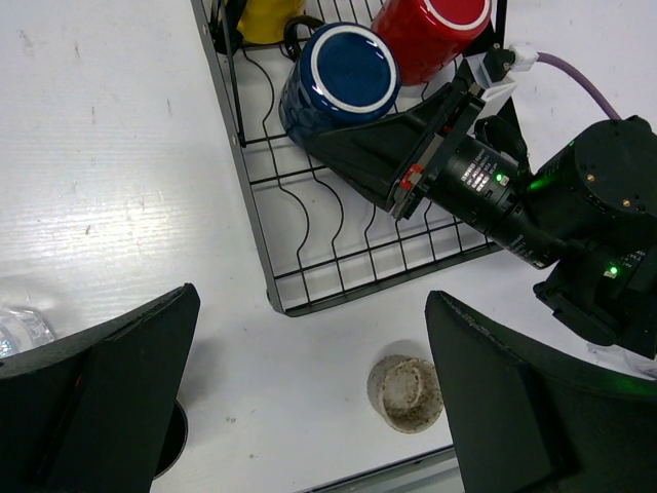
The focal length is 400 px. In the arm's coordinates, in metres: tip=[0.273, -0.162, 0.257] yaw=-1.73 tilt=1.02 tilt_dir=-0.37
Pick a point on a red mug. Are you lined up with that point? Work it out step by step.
Red mug: pixel (427, 33)
Where the gripper would land, going straight down: (238, 292)
Offset right in the picture ≈ 0.141 m
Offset up in the picture ≈ 0.226 m
Picture right, in the arm's axes = (cos(yaw), sin(yaw)) = (cos(-1.73), sin(-1.73)) = (-0.159, -0.987)
Picture up, in the arm's axes = (-sin(yaw), cos(yaw)) = (0.987, -0.159)
Move = offset right × picture right + offset up × picture up = 0.141 × (-0.159, -0.987) + 0.226 × (0.987, -0.159) = (0.201, -0.175) m
New position = tip + move = (0.273, -0.162) + (0.201, -0.175) = (0.474, -0.337) m
Length of the move = √(0.201² + (-0.175)²) = 0.267 m
Lined up (within 0.02 m)? 0.267 ≥ 0.02, so no
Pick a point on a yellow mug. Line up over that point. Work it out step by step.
Yellow mug: pixel (263, 20)
Where the gripper would land, going straight down: (238, 292)
Offset right in the picture ≈ 0.005 m
Offset up in the picture ≈ 0.238 m
Picture right, in the arm's axes = (cos(yaw), sin(yaw)) = (cos(-1.73), sin(-1.73)) = (-0.159, -0.987)
Picture up, in the arm's axes = (-sin(yaw), cos(yaw)) = (0.987, -0.159)
Move = offset right × picture right + offset up × picture up = 0.005 × (-0.159, -0.987) + 0.238 × (0.987, -0.159) = (0.234, -0.043) m
New position = tip + move = (0.273, -0.162) + (0.234, -0.043) = (0.507, -0.205) m
Length of the move = √(0.234² + (-0.043)²) = 0.238 m
Lined up before the move (within 0.02 m)? 0.238 ≥ 0.02, so no
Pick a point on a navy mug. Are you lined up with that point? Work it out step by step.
Navy mug: pixel (343, 82)
Where the gripper would land, going straight down: (238, 292)
Offset right in the picture ≈ 0.061 m
Offset up in the picture ≈ 0.162 m
Picture right, in the arm's axes = (cos(yaw), sin(yaw)) = (cos(-1.73), sin(-1.73)) = (-0.159, -0.987)
Picture up, in the arm's axes = (-sin(yaw), cos(yaw)) = (0.987, -0.159)
Move = offset right × picture right + offset up × picture up = 0.061 × (-0.159, -0.987) + 0.162 × (0.987, -0.159) = (0.150, -0.086) m
New position = tip + move = (0.273, -0.162) + (0.150, -0.086) = (0.423, -0.248) m
Length of the move = √(0.150² + (-0.086)²) = 0.173 m
Lined up (within 0.02 m)? 0.173 ≥ 0.02, so no
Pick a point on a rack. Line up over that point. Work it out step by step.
Rack: pixel (332, 251)
Where the gripper would land, going straight down: (238, 292)
Offset right in the picture ≈ 0.091 m
Offset up in the picture ≈ 0.043 m
Picture right, in the arm's axes = (cos(yaw), sin(yaw)) = (cos(-1.73), sin(-1.73)) = (-0.159, -0.987)
Picture up, in the arm's axes = (-sin(yaw), cos(yaw)) = (0.987, -0.159)
Move = offset right × picture right + offset up × picture up = 0.091 × (-0.159, -0.987) + 0.043 × (0.987, -0.159) = (0.028, -0.097) m
New position = tip + move = (0.273, -0.162) + (0.028, -0.097) = (0.301, -0.259) m
Length of the move = √(0.028² + (-0.097)²) = 0.101 m
Lined up before the move (within 0.02 m)? 0.101 ≥ 0.02, so no
